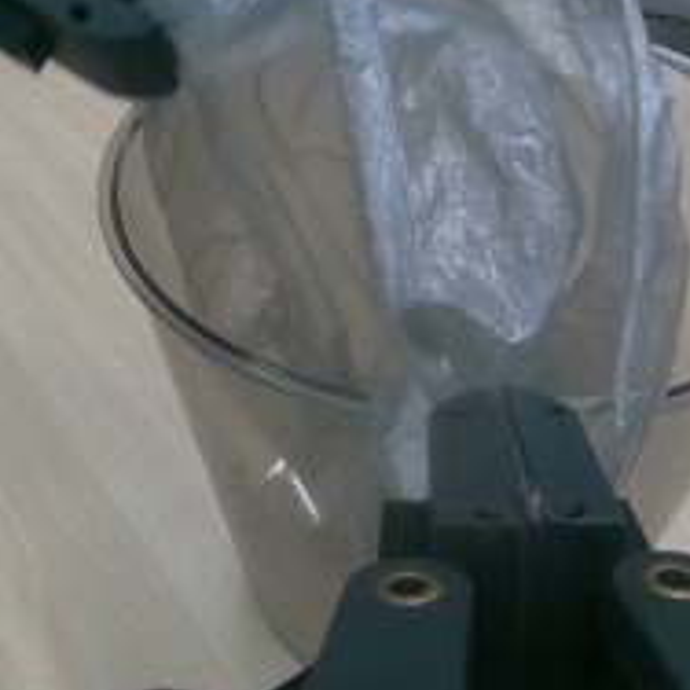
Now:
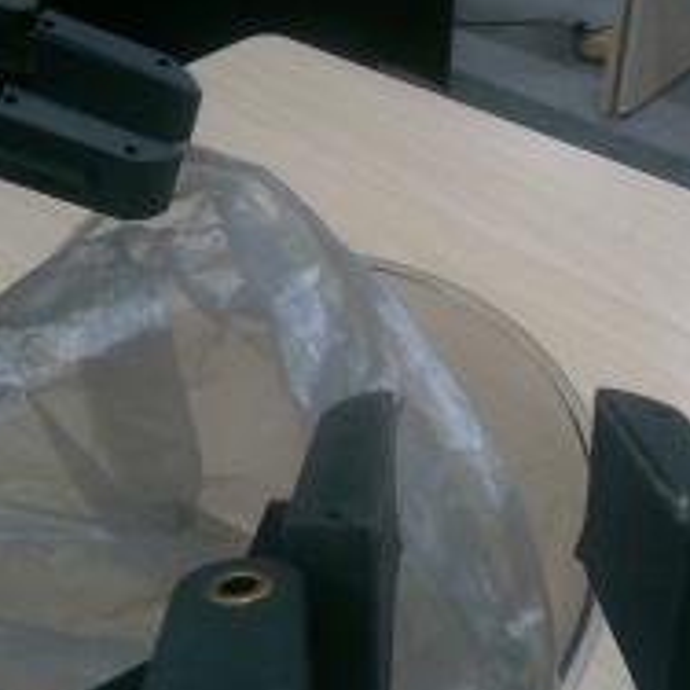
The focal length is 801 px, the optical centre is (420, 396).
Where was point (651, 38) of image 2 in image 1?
out of view
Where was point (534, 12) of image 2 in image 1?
[663, 7]
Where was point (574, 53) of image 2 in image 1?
out of view
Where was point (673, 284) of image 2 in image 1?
out of view
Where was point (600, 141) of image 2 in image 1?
out of view
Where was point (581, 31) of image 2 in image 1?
out of view
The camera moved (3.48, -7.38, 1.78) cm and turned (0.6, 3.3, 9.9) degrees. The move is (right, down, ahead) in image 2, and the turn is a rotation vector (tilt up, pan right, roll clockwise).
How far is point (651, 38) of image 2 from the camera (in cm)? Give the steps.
Match in image 1: out of view, so can't triangulate
Estimated depth ≈ 177.0 cm
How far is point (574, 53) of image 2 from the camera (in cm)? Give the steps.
Match in image 1: out of view, so can't triangulate
Estimated depth ≈ 209.6 cm
